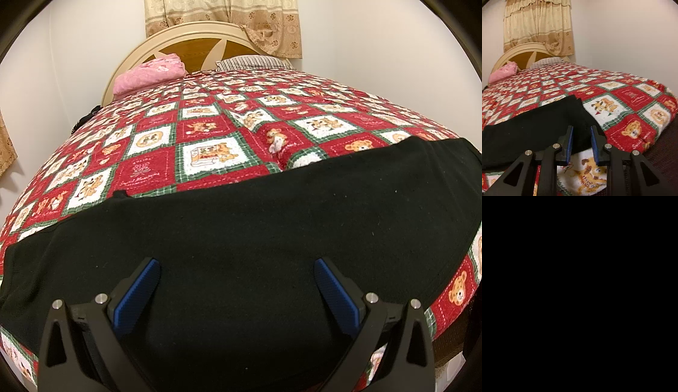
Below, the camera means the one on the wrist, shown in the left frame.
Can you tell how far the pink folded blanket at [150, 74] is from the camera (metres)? ~0.904 m
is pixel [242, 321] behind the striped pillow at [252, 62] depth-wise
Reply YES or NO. NO
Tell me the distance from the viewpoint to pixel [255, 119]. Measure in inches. ~10.6 in
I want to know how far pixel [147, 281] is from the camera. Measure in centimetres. ~8.6 cm
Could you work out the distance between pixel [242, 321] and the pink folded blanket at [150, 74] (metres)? ~1.369 m
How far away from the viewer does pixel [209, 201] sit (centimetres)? ~13.2 cm
